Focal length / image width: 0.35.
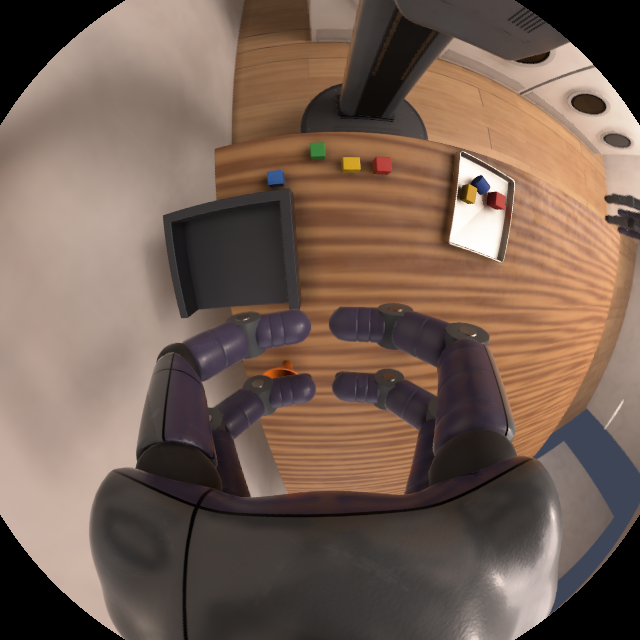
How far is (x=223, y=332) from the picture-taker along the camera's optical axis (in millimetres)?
99

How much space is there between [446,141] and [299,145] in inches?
48.51

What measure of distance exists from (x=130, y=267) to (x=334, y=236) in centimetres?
48.4

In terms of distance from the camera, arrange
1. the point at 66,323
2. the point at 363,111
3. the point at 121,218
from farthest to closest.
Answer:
1. the point at 363,111
2. the point at 121,218
3. the point at 66,323

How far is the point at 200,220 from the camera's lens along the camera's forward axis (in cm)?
38.8

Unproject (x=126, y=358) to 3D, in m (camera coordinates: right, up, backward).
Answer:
(-0.442, -0.088, -0.377)

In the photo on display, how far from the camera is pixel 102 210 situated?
27.7 centimetres

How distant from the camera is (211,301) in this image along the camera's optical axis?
45.7 cm

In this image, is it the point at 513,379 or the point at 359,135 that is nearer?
the point at 359,135

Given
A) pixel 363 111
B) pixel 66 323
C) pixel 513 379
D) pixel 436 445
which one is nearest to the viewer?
pixel 436 445

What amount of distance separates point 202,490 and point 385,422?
2.246 ft

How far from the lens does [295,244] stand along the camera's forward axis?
38.7cm

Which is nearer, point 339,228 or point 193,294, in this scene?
point 339,228

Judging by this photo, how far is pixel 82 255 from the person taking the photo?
0.246 meters

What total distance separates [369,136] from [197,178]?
27.03 inches

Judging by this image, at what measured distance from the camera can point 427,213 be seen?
1.292ft

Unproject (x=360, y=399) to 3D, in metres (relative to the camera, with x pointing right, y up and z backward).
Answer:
(0.025, -0.048, -0.130)

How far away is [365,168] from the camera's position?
36.2 cm

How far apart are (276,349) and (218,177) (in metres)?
0.400

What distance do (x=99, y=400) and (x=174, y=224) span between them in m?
0.389

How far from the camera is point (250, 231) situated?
40.3 cm

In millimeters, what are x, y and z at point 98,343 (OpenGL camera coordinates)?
(-445, -47, -296)

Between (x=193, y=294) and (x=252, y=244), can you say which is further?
(x=193, y=294)
